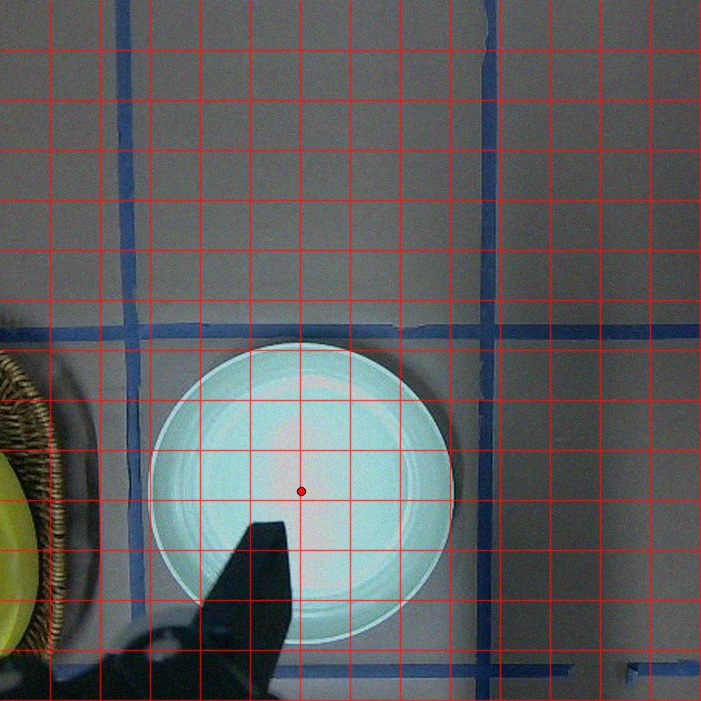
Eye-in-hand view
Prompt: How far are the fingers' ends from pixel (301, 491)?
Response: It measures 0.348 metres.

